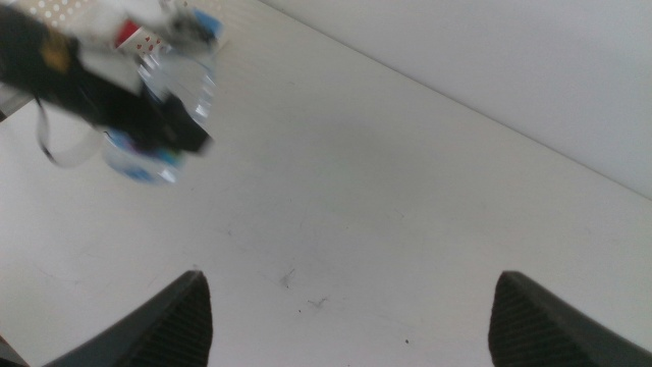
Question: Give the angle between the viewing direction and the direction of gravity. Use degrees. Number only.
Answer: 31

